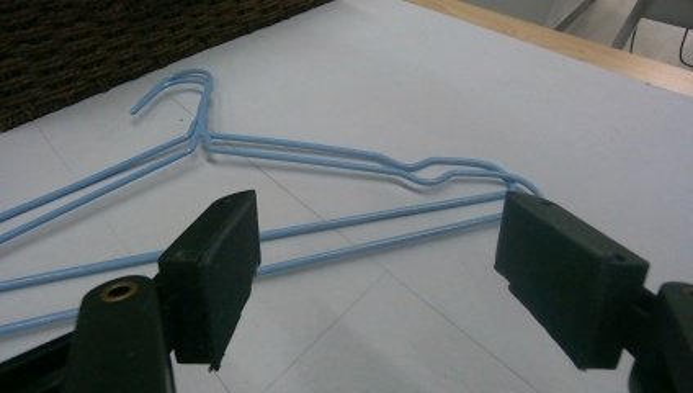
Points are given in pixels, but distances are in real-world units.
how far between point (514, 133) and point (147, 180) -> 26.1 cm
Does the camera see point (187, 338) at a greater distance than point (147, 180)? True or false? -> false
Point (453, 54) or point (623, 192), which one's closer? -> point (623, 192)
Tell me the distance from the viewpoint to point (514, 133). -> 26.5 cm
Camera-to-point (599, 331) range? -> 7.0 cm
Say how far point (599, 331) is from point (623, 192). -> 20.3 cm
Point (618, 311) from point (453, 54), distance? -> 31.8 cm
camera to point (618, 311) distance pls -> 6.9 cm
